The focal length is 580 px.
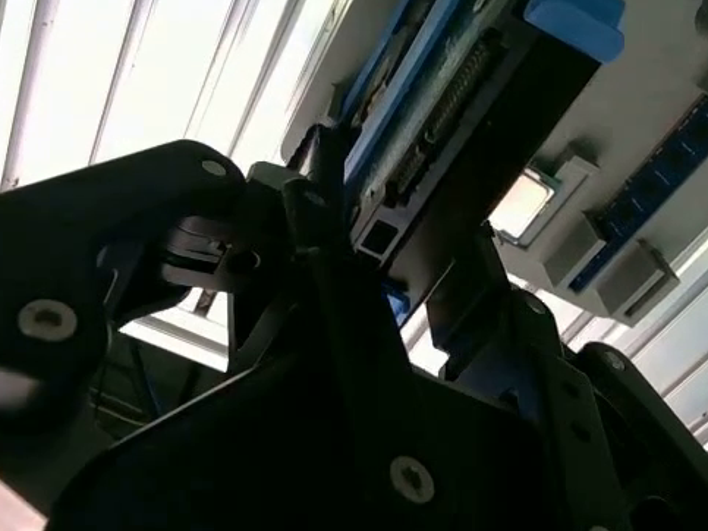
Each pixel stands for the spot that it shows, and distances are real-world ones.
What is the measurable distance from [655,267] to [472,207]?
0.664 ft

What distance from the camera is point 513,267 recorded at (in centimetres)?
30.6

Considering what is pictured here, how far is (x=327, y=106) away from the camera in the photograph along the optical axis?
0.257m

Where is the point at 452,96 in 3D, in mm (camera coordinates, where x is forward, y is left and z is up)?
(114, -20, 34)

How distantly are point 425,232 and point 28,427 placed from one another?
8.2 cm

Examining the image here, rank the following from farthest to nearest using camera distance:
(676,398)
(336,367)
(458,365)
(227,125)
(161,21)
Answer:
1. (676,398)
2. (227,125)
3. (161,21)
4. (458,365)
5. (336,367)

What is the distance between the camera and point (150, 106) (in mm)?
277

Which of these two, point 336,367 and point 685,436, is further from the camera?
point 685,436

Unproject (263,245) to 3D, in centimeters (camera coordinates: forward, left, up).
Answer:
(10.7, 1.7, 0.4)

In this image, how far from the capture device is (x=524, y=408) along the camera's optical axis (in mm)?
93

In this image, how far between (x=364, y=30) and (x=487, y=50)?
0.152 metres

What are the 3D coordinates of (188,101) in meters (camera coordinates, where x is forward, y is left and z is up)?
(0.276, 0.080, 0.079)

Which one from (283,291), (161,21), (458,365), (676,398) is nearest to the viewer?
(283,291)

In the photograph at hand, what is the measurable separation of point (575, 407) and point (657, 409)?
0.027 metres

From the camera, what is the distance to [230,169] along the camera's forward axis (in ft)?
0.356

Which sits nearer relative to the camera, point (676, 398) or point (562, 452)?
point (562, 452)

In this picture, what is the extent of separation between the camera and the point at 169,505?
60 millimetres

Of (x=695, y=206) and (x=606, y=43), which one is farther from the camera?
(x=695, y=206)

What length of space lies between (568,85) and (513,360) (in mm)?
51

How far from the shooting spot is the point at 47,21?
0.840ft

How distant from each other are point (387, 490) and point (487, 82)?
7.8 cm

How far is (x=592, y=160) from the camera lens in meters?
0.272

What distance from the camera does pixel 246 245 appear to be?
106 mm
